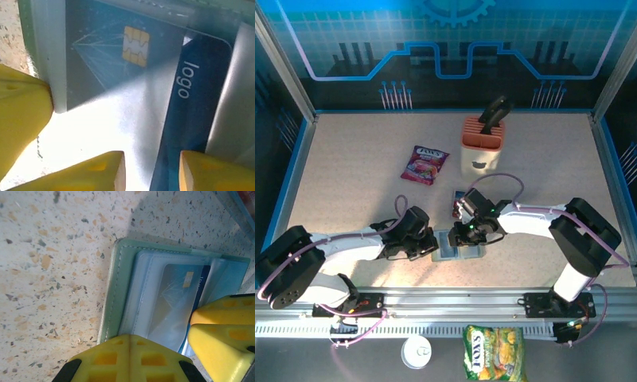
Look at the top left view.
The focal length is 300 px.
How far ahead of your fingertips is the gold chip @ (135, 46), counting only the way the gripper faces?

1.2 centimetres

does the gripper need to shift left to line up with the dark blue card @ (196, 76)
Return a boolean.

false

